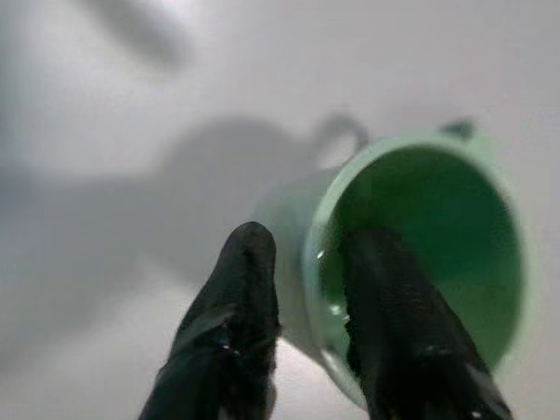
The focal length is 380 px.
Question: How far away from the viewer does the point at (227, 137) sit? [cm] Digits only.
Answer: 18

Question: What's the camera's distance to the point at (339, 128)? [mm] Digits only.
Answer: 195

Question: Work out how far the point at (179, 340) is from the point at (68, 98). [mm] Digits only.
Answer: 143

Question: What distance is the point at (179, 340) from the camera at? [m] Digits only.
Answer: 0.06

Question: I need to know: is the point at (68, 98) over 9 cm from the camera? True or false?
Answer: True.

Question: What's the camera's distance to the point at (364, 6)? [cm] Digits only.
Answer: 20

